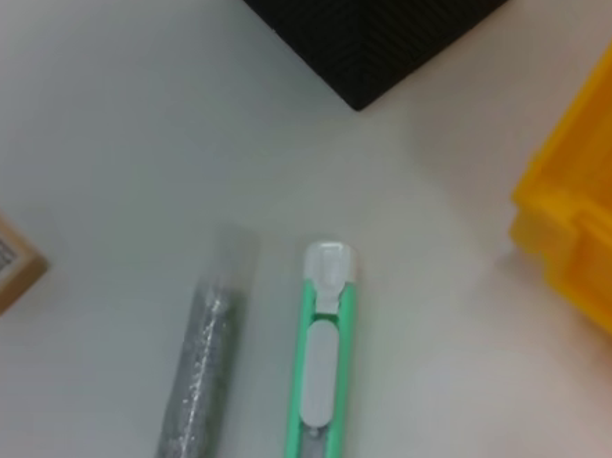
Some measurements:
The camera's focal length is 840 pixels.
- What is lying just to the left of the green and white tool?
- A clear and grey stick-like object is lying just to its left.
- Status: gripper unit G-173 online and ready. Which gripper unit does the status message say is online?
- G-173
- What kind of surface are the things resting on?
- A plain, pale grey or white surface.
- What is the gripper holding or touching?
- Nothing that can be seen.
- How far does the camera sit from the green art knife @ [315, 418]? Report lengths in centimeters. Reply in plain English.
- I'd estimate 22.0 cm.
